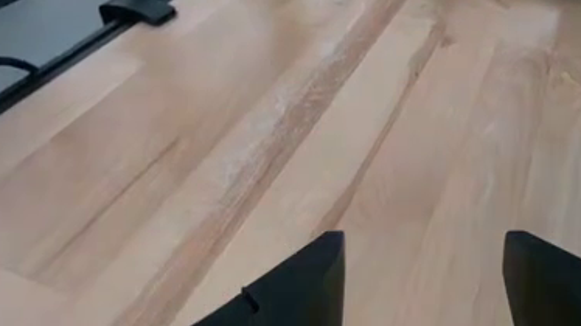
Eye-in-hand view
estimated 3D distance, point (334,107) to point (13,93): 0.214 metres
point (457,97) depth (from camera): 0.356 metres
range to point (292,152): 0.321 metres
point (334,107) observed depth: 0.351 metres
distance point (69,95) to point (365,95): 0.202 metres
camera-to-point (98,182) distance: 0.308 metres
